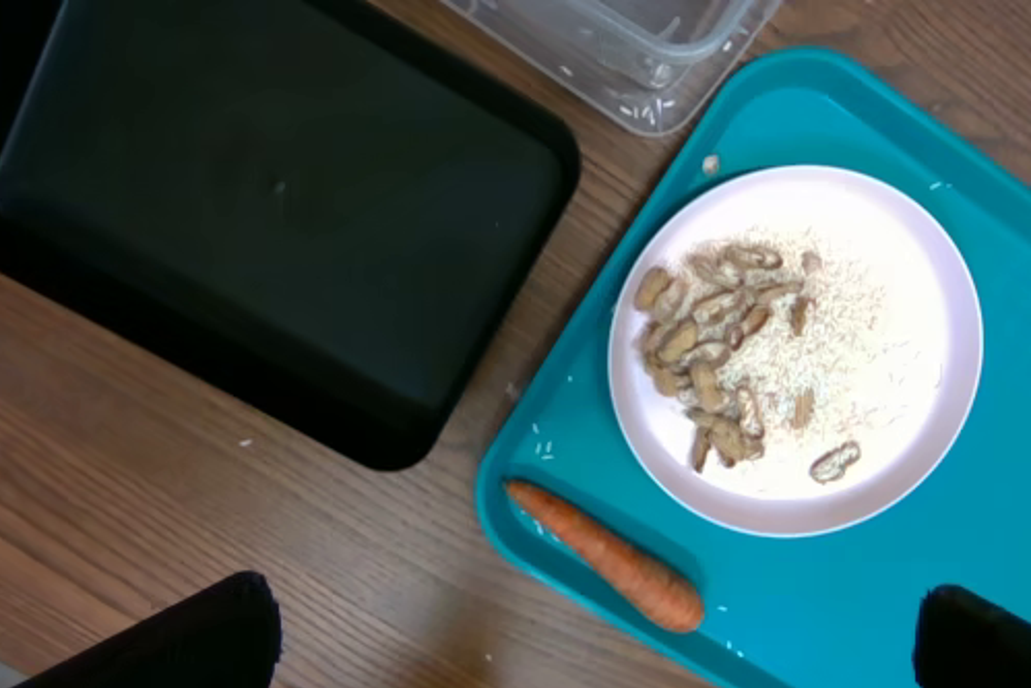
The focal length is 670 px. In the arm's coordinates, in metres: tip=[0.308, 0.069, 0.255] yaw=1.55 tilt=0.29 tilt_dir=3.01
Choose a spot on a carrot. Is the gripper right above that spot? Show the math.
Carrot: at (641, 577)
Where the gripper would land: (583, 356)
Offset right in the image ≈ 0.031 m
Offset up in the image ≈ -0.113 m
Image right, in the arm's axes = (cos(yaw), sin(yaw)) = (cos(1.55), sin(1.55)) = (0.021, 1.000)
Image up, in the arm's axes = (-sin(yaw), cos(yaw)) = (-1.000, 0.021)
Move = offset right · image right + offset up · image up = 0.031 · (0.021, 1.000) + (-0.113) · (-1.000, 0.021) = (0.114, 0.029) m
Target = tip + move = (0.308, 0.069) + (0.114, 0.029) = (0.422, 0.098) m
Length of the move = √(0.114² + 0.029²) = 0.118 m
Lined up (within 0.02 m)? 0.118 ≥ 0.02, so no
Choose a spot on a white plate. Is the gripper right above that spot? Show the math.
White plate: at (815, 199)
Where the gripper would land: (583, 356)
Offset right in the image ≈ 0.114 m
Offset up in the image ≈ 0.080 m
Image right, in the arm's axes = (cos(yaw), sin(yaw)) = (cos(1.55), sin(1.55)) = (0.021, 1.000)
Image up, in the arm's axes = (-sin(yaw), cos(yaw)) = (-1.000, 0.021)
Move = offset right · image right + offset up · image up = 0.114 · (0.021, 1.000) + 0.080 · (-1.000, 0.021) = (-0.078, 0.116) m
Target = tip + move = (0.308, 0.069) + (-0.078, 0.116) = (0.230, 0.185) m
Length of the move = √((-0.078)² + 0.116²) = 0.140 m
Lined up (within 0.02 m)? 0.140 ≥ 0.02, so no
